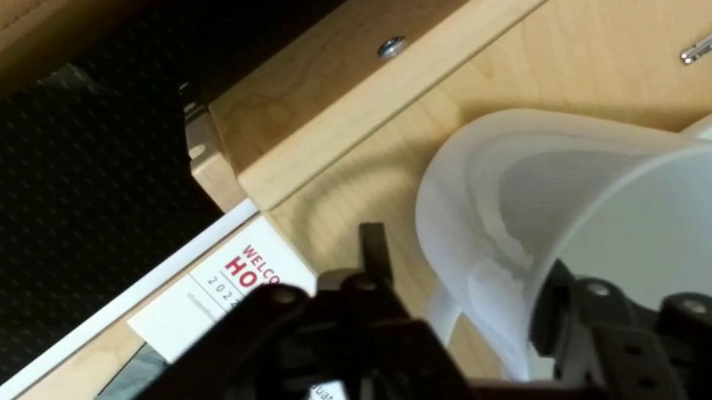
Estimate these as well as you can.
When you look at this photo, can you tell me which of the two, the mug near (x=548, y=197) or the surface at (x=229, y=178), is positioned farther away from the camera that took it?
the surface at (x=229, y=178)
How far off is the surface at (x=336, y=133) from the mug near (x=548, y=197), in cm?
about 8.7 centimeters
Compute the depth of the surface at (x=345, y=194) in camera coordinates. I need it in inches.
about 8.8 inches
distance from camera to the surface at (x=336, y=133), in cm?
about 21.3 centimeters
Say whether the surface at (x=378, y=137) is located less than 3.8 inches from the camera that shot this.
no
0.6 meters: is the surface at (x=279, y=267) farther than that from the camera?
no
